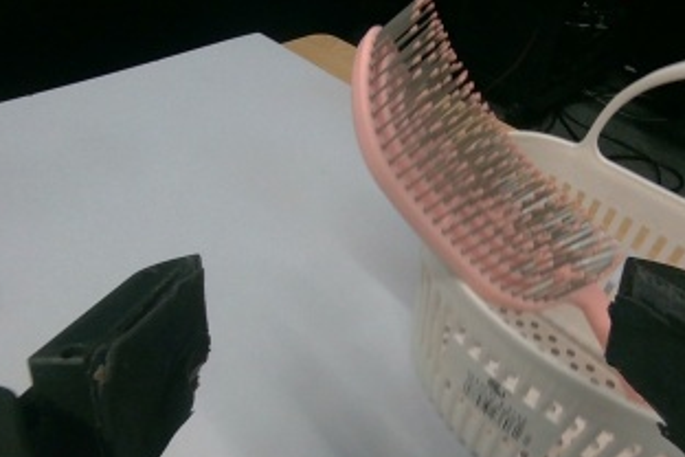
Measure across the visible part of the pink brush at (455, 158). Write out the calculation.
True size ≈ 11.3 cm
Edge pixels: (365, 37), (560, 299)
Size in pixels = √((560 − 365)² + (299 − 37)²) = 327 px
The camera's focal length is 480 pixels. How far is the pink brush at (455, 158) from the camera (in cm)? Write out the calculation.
Distance = focal length × true size ÷ size in pixels = 480 × 11.3 ÷ 327 = 16.6 cm
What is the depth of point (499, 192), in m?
0.172
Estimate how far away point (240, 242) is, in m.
0.316
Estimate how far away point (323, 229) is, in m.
0.328
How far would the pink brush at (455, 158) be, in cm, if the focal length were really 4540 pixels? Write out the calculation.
Distance = focal length × true size ÷ size in pixels = 4540 × 11.3 ÷ 327 = 156.9 cm
